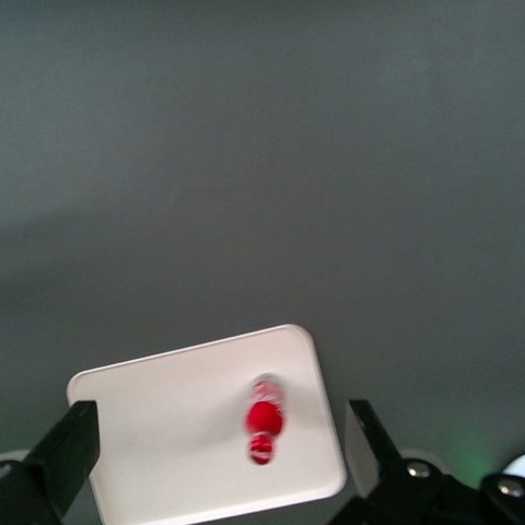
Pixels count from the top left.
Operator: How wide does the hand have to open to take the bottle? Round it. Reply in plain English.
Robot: From the image, the width of the bottle is estimated at 0.05 m.
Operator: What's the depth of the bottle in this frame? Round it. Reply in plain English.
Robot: The distance between the lens and the bottle is 0.51 m.
